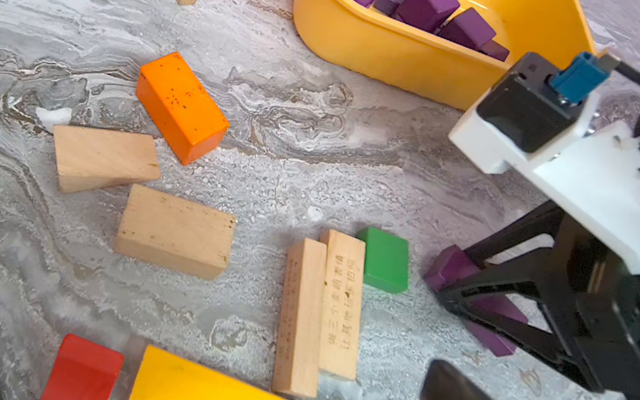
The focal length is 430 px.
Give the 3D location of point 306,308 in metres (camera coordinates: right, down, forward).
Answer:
(-0.010, 0.053, 0.244)

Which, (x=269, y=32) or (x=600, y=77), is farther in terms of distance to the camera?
(x=269, y=32)

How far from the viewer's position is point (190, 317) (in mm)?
236

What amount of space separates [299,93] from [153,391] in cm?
21.4

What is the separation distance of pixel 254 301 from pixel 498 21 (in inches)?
14.68

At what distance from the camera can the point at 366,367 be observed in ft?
0.91

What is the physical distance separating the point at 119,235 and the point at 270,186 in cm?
11.1

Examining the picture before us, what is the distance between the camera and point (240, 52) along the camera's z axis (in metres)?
0.32

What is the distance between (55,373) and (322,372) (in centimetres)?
13.8

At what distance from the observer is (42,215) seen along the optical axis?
21.2cm

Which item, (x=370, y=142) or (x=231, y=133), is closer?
(x=231, y=133)

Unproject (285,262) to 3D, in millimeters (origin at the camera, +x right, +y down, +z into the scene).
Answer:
(-24, 35, 274)

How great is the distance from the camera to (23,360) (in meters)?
0.19

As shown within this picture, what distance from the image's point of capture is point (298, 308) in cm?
24.2

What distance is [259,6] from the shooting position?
342 mm

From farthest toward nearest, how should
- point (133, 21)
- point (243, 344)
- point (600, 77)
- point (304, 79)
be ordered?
point (304, 79), point (133, 21), point (243, 344), point (600, 77)

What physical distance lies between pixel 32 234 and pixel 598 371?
0.904ft

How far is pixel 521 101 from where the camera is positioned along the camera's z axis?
21.7cm

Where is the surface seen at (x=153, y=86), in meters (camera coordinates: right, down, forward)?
(-0.101, -0.064, 0.240)

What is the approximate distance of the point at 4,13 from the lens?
0.23m

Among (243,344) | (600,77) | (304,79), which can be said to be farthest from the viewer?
(304,79)

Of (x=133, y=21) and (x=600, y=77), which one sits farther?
(x=133, y=21)

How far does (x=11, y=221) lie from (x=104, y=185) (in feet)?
0.17
